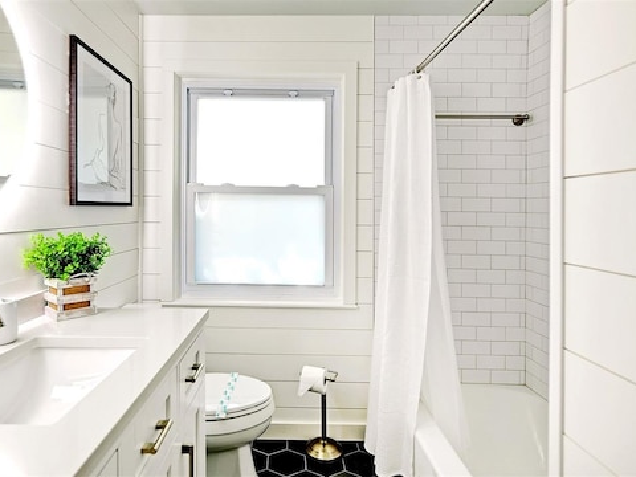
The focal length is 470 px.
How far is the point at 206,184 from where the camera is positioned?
2.70 metres

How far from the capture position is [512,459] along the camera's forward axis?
2447 millimetres

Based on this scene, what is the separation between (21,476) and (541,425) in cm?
251

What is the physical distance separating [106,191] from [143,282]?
0.70 metres

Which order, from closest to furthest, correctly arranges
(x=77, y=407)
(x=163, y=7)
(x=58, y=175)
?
(x=77, y=407) < (x=58, y=175) < (x=163, y=7)

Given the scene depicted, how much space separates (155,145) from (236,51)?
69 centimetres

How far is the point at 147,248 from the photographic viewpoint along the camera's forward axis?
258 cm

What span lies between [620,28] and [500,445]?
228 centimetres

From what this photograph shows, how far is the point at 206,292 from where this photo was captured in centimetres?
272

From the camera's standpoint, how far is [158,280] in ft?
8.48

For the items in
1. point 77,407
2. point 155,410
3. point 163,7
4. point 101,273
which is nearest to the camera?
point 77,407

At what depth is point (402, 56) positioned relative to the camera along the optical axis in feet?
8.69

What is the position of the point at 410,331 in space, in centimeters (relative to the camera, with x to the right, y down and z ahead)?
(41, 42, 214)

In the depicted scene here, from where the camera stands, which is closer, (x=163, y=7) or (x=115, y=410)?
(x=115, y=410)

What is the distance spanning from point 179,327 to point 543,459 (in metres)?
1.97

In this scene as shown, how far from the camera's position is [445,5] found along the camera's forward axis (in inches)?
100.0

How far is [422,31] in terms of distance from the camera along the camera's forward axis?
2653mm

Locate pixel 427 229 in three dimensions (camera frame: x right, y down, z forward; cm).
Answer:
(47, -4, 207)

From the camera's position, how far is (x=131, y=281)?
2467 mm

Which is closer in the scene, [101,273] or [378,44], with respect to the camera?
[101,273]

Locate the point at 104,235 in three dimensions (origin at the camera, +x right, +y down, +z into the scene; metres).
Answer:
(-0.98, -0.02, 2.10)

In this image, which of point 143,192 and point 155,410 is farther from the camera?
point 143,192

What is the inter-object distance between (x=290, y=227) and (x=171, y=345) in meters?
1.56
